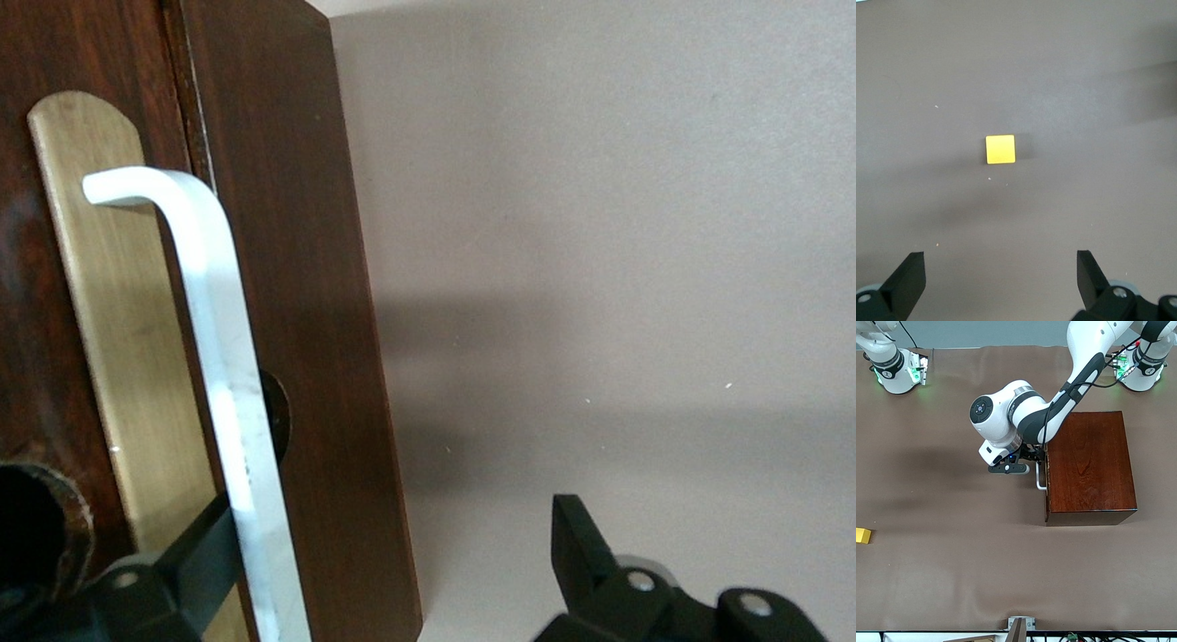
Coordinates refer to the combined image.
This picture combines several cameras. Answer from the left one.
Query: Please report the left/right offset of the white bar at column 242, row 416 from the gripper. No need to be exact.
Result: 0.04 m to the left
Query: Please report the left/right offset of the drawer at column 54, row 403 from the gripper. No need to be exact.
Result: 0.08 m to the left
